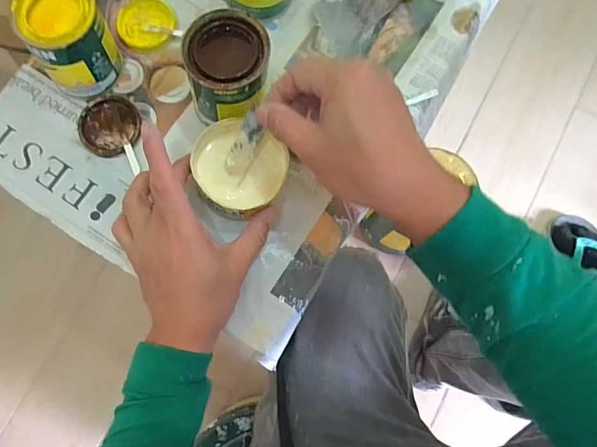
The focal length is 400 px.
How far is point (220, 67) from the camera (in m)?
0.324
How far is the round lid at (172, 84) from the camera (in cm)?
40.5
